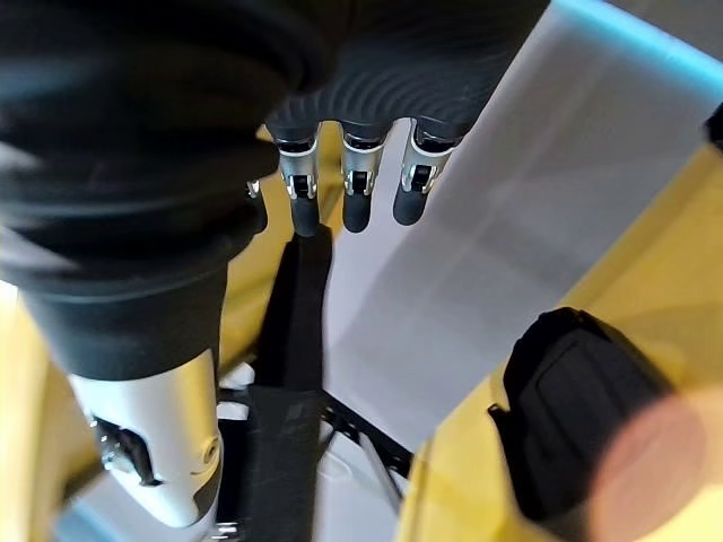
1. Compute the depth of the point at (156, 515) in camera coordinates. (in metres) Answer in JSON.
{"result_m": 0.09}
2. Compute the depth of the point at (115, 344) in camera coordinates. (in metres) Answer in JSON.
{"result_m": 0.06}
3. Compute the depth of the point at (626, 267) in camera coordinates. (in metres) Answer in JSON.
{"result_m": 0.36}
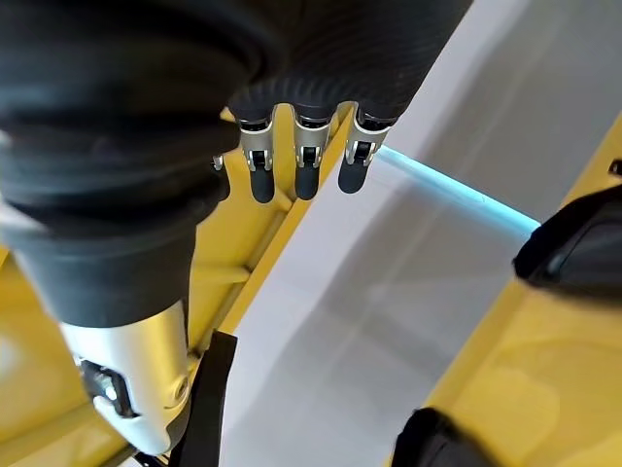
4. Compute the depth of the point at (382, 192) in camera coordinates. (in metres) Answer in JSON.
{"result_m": 0.67}
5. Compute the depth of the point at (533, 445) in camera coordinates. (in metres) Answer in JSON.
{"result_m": 0.22}
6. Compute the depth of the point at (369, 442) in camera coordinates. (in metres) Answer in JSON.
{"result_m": 0.65}
